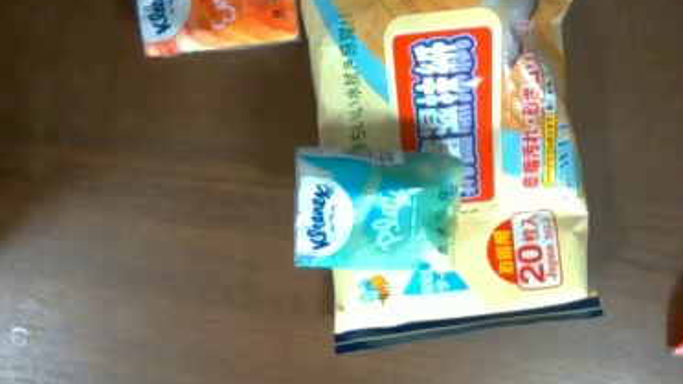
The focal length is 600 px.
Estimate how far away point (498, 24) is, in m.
0.251
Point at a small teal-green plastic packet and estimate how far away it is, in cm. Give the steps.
Location: (379, 199)
Edge pixels: (297, 208), (458, 211)
Apparent size = sqrt((458 - 297)^2 + (211 - 208)^2) = 161 px
True size ≈ 7.3 cm
Distance from the camera = focal length * true size / apparent size = 600 * 7.3 / 161 = 27.2 cm
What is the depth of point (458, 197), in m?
0.270
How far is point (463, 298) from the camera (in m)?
0.305
